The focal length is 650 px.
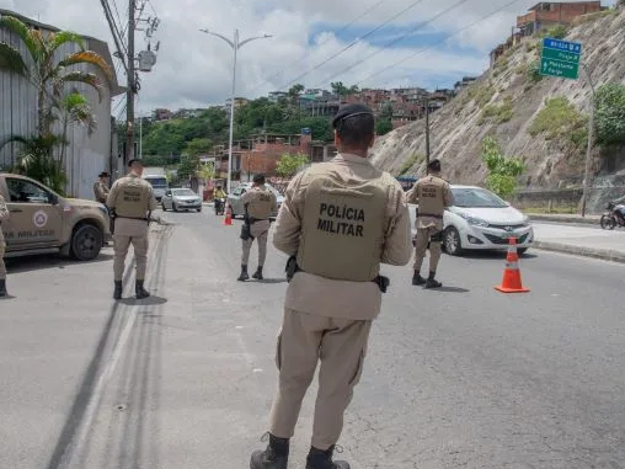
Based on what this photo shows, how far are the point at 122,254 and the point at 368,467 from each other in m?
5.50

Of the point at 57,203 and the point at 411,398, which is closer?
the point at 411,398

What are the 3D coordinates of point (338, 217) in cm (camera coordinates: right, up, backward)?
(13, 9, -326)

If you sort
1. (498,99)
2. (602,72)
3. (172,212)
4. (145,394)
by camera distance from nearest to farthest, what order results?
1. (145,394)
2. (172,212)
3. (602,72)
4. (498,99)

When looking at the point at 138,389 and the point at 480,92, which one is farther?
the point at 480,92

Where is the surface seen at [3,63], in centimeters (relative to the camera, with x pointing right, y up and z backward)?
(-768, 424, -1600)

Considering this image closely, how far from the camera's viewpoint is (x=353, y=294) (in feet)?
10.7

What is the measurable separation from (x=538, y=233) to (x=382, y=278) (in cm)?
1629

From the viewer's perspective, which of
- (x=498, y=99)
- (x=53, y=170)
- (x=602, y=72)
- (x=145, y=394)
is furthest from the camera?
(x=498, y=99)

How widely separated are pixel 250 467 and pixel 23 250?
28.6 feet

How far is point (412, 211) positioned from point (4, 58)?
1083cm

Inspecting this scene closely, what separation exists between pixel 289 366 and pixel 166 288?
6.49 m

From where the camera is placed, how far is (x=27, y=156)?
16.3m

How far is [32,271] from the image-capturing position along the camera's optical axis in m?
10.8

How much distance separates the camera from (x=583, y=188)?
32898 millimetres

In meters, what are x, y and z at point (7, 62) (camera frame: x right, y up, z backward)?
(-7.58, 4.29, -16.05)

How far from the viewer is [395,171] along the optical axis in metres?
66.9

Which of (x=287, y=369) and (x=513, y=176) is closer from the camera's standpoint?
(x=287, y=369)

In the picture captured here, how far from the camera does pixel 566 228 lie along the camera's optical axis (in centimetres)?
2083

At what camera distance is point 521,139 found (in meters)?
47.1

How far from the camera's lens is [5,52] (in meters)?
15.9

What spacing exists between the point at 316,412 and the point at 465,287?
6735 millimetres

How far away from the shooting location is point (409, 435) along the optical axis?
4120mm
